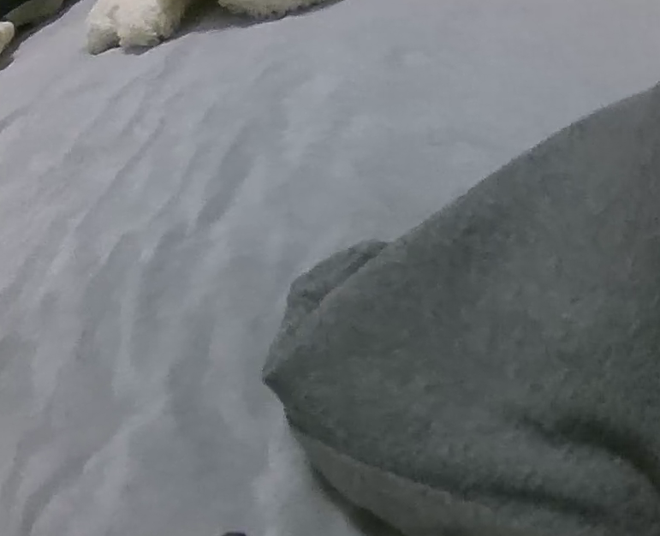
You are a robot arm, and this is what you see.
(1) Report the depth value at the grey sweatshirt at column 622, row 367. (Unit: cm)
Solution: 12.6
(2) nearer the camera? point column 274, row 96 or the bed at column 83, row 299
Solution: bed at column 83, row 299
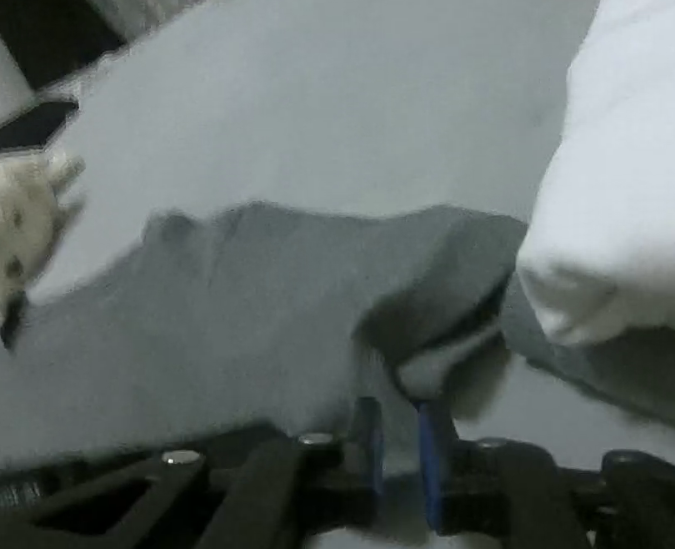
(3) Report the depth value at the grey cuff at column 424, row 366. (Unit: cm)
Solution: 19.2
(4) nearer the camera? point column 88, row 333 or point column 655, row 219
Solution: point column 655, row 219
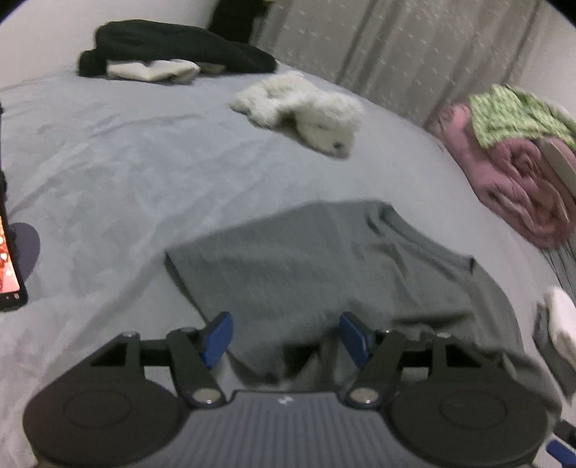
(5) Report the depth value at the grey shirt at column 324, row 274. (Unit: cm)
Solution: 22.1
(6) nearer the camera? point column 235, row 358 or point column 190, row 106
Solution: point column 235, row 358
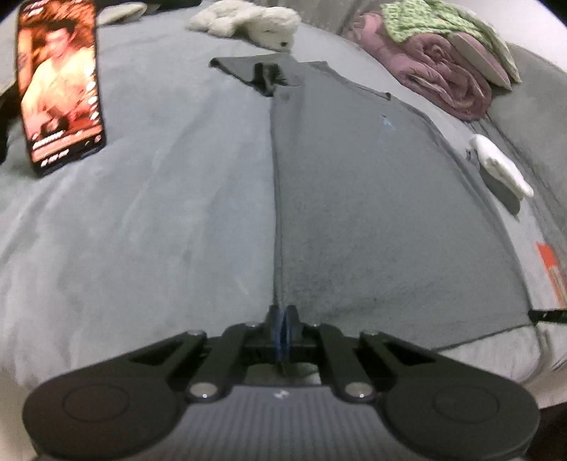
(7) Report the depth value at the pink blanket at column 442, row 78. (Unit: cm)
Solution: 75.2
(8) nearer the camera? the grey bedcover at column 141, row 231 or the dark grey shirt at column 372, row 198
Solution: grey bedcover
